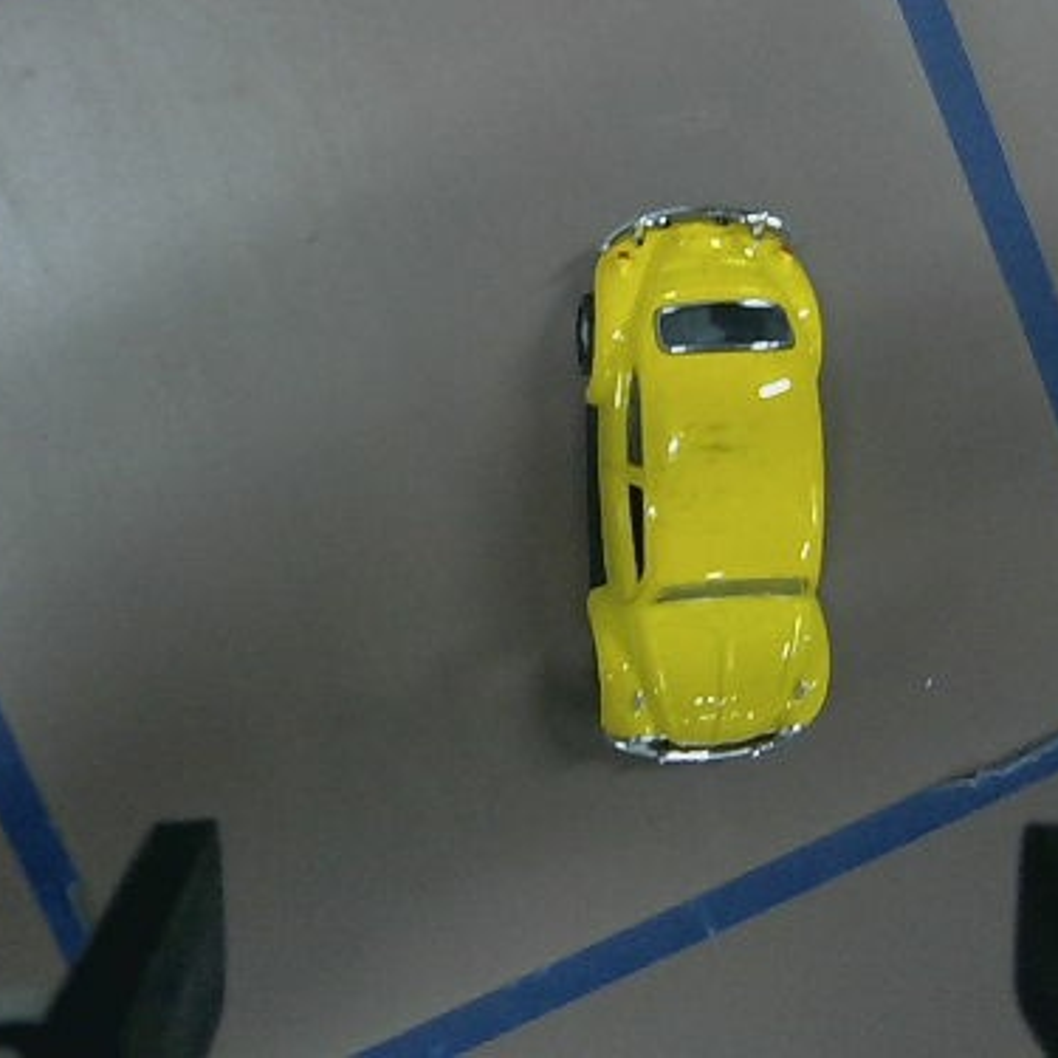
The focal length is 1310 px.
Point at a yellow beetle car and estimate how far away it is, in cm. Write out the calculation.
Location: (698, 323)
Opposite edges: (697, 209), (707, 759)
Span in the image = √((707 − 697)² + (759 − 209)²) = 550 px
True span ≈ 10.6 cm
Distance from the camera = focal length × true span / span in the image = 1310 × 10.6 / 550 = 25.2 cm
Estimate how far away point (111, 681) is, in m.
0.26
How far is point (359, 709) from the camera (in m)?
0.26
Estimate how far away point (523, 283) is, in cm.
25.6
